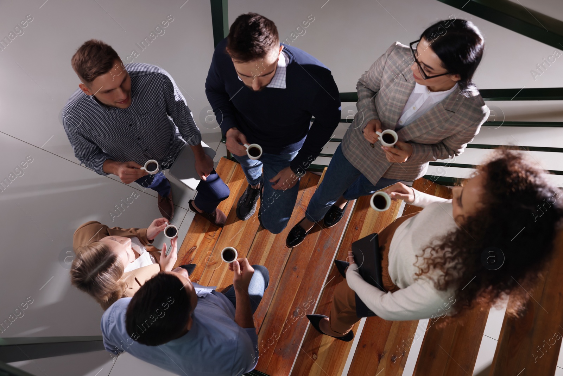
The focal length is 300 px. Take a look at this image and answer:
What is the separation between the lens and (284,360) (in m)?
2.26

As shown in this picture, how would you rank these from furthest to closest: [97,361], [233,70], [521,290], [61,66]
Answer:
[61,66] → [97,361] → [233,70] → [521,290]

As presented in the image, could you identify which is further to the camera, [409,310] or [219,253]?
[219,253]

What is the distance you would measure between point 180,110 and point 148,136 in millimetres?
290

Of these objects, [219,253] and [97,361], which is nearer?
[97,361]

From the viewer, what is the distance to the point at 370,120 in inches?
63.3

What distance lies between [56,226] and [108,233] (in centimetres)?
78

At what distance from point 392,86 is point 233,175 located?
1.81 m

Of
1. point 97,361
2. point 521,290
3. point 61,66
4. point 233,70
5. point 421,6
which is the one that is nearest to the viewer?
point 521,290

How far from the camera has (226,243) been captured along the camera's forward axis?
8.79 feet

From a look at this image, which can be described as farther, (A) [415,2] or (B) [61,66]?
(A) [415,2]

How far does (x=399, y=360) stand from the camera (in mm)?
2119

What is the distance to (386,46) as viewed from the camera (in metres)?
3.36

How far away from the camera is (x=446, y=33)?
1.21 metres

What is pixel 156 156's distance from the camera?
2219 mm

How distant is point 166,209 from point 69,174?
821 mm

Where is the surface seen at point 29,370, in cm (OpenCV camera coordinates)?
(-148, 107, 175)

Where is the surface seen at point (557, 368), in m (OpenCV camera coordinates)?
(1.70, 1.11, 1.84)

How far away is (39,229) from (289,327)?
202cm

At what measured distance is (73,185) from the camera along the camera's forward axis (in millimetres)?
2494

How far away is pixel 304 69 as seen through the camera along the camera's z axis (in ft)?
5.13

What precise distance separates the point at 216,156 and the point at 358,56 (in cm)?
197

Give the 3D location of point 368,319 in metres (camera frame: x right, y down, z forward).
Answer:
(0.65, 0.99, 2.25)
